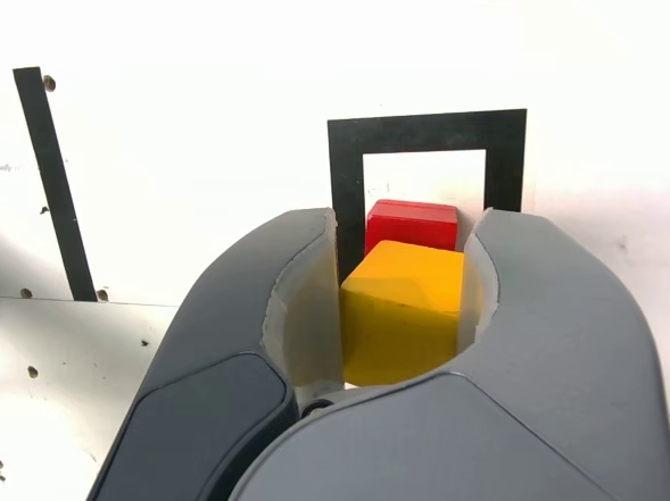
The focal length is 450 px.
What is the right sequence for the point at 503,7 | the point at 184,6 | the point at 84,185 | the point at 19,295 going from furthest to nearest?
the point at 19,295, the point at 84,185, the point at 184,6, the point at 503,7

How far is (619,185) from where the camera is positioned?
0.21 m

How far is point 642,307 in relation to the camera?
8.87 inches

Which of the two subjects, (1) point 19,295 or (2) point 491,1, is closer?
(2) point 491,1

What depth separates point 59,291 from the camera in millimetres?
307

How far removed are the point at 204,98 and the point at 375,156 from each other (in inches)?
3.93

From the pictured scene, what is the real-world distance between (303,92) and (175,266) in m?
0.13

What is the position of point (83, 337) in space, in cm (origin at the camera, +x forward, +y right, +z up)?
(31.4, -18.0, -6.3)

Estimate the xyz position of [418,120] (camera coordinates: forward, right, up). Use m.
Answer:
(0.222, 0.042, 0.065)

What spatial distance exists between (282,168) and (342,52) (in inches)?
2.65

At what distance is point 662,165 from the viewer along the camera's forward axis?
0.671 ft

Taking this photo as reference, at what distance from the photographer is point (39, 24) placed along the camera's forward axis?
252 millimetres

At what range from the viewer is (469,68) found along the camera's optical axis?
211 millimetres

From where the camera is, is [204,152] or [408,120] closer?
[408,120]

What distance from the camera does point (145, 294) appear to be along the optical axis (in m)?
0.29

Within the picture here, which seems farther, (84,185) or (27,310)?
(27,310)

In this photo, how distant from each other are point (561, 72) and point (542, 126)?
0.03 m

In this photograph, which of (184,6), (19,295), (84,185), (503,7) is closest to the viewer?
(503,7)

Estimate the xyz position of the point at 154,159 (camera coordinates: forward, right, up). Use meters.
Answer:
(0.261, -0.107, 0.054)

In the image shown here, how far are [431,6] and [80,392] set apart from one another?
34.8cm

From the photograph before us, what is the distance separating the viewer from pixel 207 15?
230mm

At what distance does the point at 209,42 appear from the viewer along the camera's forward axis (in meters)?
0.23

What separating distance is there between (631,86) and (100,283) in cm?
32.2
